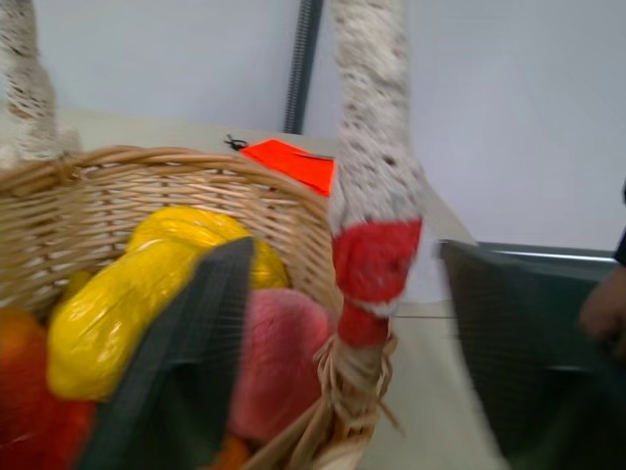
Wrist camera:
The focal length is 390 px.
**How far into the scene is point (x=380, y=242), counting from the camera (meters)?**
0.086 m

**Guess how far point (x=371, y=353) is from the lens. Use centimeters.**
9.8 cm

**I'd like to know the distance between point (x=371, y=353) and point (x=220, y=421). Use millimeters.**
42 mm

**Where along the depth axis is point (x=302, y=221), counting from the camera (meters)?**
0.241 m

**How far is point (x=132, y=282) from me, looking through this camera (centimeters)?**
16.3 cm

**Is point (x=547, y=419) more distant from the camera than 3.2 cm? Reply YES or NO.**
YES

